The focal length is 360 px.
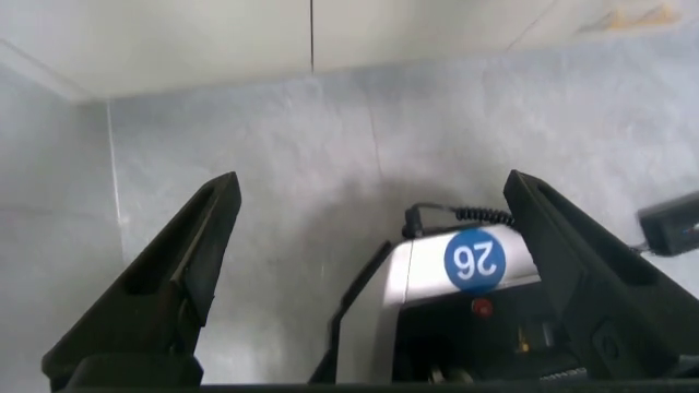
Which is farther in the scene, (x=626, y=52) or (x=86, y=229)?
(x=626, y=52)

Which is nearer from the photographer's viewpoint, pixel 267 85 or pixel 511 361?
pixel 511 361

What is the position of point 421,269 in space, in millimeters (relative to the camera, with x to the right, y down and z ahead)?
(106, 97, 515)

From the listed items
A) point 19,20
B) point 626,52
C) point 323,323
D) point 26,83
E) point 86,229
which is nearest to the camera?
point 19,20

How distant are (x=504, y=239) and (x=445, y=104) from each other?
41.0 cm

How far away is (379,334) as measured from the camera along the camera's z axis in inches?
19.88

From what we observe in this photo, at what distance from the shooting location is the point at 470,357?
532mm

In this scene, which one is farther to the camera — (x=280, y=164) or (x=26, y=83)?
(x=280, y=164)

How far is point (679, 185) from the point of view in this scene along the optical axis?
0.861 m

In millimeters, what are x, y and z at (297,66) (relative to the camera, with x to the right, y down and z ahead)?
(-89, -245, 635)

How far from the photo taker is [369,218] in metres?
0.778

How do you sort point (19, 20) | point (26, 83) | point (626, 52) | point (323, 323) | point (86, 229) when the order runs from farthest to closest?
point (626, 52) > point (323, 323) > point (86, 229) > point (26, 83) > point (19, 20)

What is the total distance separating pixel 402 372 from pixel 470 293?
0.155 m

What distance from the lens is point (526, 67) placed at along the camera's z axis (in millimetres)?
847

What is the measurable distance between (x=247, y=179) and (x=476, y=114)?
0.543m

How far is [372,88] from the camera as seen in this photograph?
2.644 feet

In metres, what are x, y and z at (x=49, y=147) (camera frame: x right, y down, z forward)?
(-0.475, -0.087, 0.561)

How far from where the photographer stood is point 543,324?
545 millimetres

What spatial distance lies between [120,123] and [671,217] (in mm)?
1236

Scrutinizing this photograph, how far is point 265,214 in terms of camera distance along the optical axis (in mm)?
759

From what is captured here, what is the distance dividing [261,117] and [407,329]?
0.530 metres

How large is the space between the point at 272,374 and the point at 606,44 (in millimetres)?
1107

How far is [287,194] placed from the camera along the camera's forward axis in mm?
767
